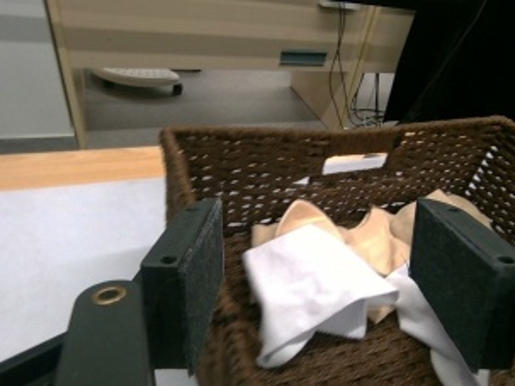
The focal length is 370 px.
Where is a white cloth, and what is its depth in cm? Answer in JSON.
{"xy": [316, 284], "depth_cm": 28.5}
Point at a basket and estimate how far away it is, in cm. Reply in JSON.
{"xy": [478, 157], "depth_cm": 44.5}
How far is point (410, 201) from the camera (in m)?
0.44
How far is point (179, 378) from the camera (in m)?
0.26
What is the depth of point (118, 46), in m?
1.31
